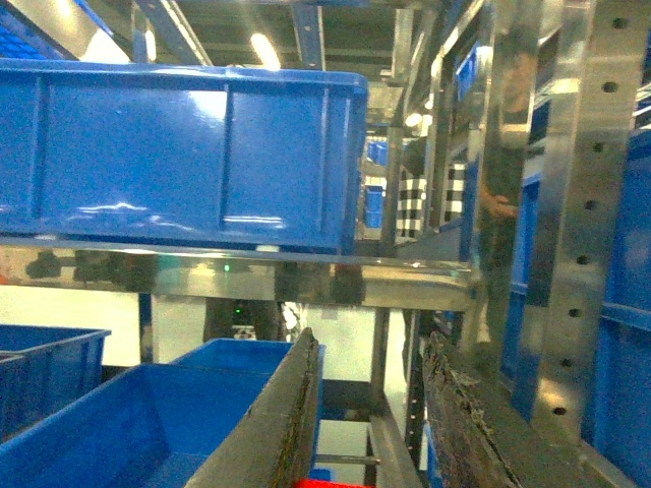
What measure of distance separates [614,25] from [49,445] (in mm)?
756

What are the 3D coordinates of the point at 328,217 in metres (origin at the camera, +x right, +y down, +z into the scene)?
(-0.004, -0.036, 0.399)

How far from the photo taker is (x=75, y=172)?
411 mm

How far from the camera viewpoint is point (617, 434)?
1.300 ft

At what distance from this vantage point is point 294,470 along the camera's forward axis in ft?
0.216

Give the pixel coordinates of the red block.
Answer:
(329, 487)

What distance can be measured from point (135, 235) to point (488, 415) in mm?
407

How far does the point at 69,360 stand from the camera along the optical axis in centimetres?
104.7

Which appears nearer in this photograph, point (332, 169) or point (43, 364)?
point (332, 169)

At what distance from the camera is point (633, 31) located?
335 mm

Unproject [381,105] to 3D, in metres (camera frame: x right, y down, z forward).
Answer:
(0.118, -0.354, 0.965)

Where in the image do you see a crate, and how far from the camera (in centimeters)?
(183,154), 40.1 centimeters

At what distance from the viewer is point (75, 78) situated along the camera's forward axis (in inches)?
16.12

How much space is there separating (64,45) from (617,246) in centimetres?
96.0

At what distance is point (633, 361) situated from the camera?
14.56 inches

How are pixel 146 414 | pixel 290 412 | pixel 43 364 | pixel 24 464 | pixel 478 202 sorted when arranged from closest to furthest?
pixel 290 412, pixel 478 202, pixel 24 464, pixel 146 414, pixel 43 364

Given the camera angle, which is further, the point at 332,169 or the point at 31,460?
the point at 31,460

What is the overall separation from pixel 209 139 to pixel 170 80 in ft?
0.223

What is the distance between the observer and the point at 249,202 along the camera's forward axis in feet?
1.312
